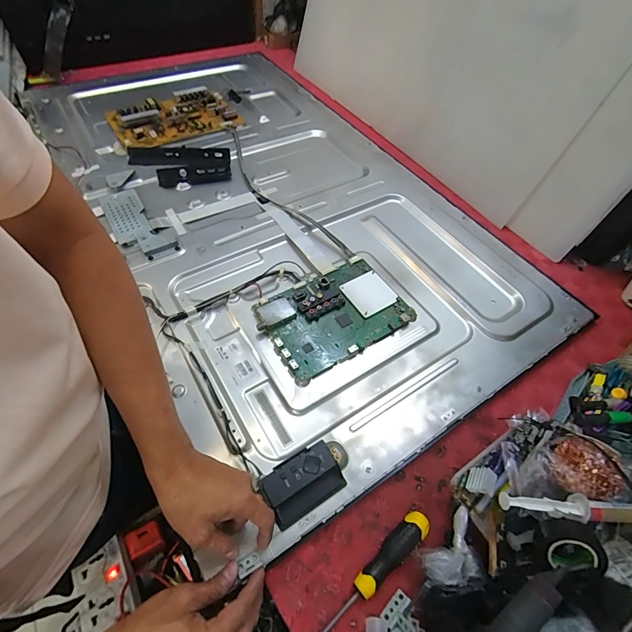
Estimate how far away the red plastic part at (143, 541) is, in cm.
51.1
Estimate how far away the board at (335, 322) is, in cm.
55.8
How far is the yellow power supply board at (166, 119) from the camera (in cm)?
86.5
